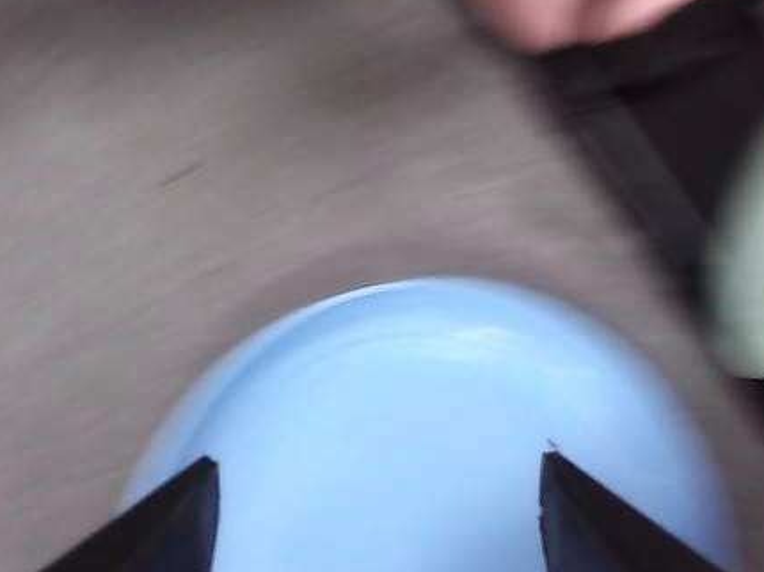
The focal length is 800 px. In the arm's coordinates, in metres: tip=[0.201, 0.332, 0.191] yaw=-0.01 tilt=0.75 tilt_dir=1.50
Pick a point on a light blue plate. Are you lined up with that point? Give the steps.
Light blue plate: at (377, 427)
Going straight down, the gripper lands at: (345, 552)
Offset right in the image ≈ 0.010 m
Offset up in the image ≈ 0.043 m
Image right, in the arm's axes = (cos(yaw), sin(yaw)) = (cos(-0.01), sin(-0.01)) = (1.000, -0.010)
Image up, in the arm's axes = (-sin(yaw), cos(yaw)) = (0.010, 1.000)
Move = offset right × image right + offset up × image up = 0.010 × (1.000, -0.010) + 0.043 × (0.010, 1.000) = (0.010, 0.043) m
Goal = tip + move = (0.201, 0.332) + (0.010, 0.043) = (0.211, 0.375) m
Distance to move = √(0.010² + 0.043²) = 0.044 m
Lined up (within 0.02 m)? 0.044 ≥ 0.02, so no
